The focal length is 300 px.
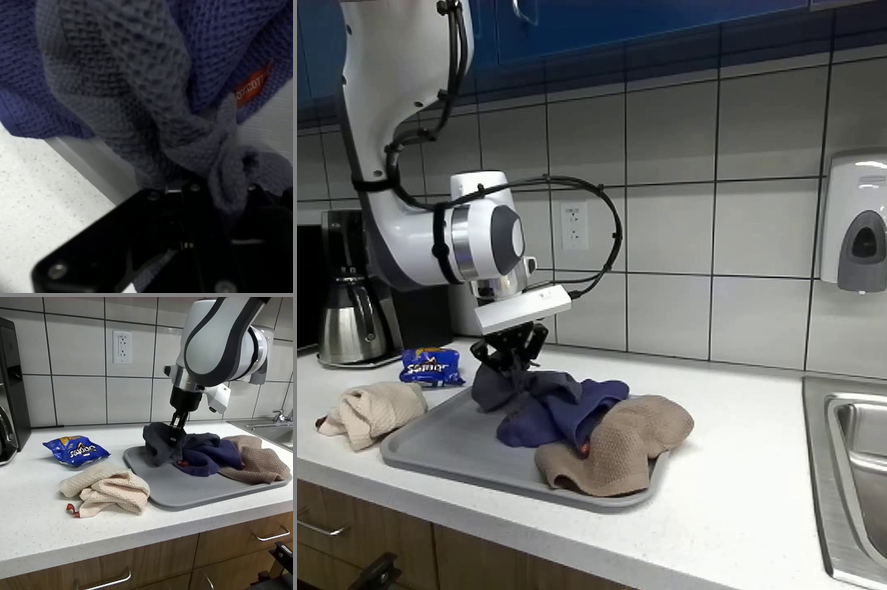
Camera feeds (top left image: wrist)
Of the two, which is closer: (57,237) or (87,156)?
(87,156)

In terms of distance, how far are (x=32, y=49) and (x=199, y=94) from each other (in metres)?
0.100

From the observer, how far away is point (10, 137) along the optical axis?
0.252m

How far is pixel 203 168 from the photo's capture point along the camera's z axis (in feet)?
0.462

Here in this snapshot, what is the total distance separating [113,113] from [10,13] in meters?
0.078

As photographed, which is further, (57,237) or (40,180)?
(57,237)

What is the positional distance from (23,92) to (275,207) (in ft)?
0.533

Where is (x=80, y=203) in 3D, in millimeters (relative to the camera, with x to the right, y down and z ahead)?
(-62, 53, 279)

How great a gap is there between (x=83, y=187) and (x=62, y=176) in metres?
0.021

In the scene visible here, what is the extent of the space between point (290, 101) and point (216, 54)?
0.079 m

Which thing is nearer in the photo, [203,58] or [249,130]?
[203,58]

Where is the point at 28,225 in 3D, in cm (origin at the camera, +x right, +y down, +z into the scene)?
(-12.0, 8.1, 30.6)

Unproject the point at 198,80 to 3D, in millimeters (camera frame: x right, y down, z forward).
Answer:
(27, -34, 154)

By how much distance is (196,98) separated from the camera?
0.523 feet

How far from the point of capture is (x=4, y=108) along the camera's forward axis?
0.194 metres

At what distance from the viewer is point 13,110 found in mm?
197

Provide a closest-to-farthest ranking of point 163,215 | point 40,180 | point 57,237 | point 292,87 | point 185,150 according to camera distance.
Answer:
1. point 163,215
2. point 185,150
3. point 292,87
4. point 40,180
5. point 57,237

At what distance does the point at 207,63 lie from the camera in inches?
5.82

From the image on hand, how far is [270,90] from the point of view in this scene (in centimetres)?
18.9

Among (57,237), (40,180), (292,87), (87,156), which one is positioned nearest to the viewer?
(292,87)

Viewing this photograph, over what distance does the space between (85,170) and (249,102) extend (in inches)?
5.17

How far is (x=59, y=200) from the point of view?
0.281 m

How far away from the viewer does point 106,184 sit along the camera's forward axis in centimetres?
23.9
